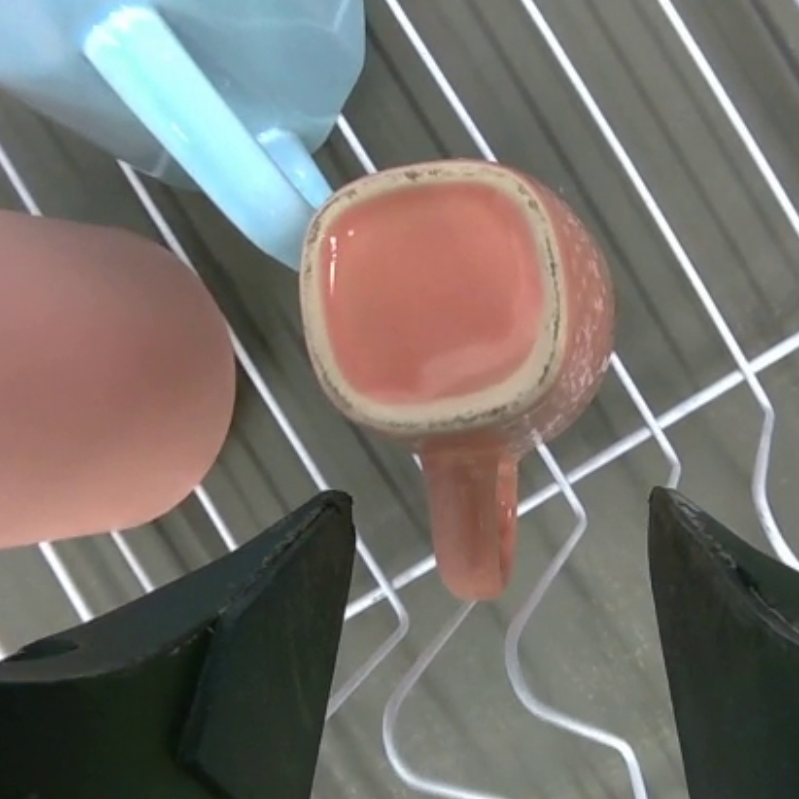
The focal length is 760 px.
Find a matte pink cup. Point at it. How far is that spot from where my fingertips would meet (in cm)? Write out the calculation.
Where the fingertips would meet: at (497, 509), depth ≈ 14.9 cm
Matte pink cup: at (47, 366), depth ≈ 14.5 cm
Forward = object depth - fingertip depth = 14.5 - 14.9 = -0.4 cm
Right of the fingertips ≈ -8.7 cm
Down from the fingertips ≈ -2.8 cm
Total distance = √(forward² + right² + down²) = √((-0.4)² + (-8.7)² + (-2.8)²) = 9.1 cm
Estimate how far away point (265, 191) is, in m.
0.151
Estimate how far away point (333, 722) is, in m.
0.236
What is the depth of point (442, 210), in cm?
11.8
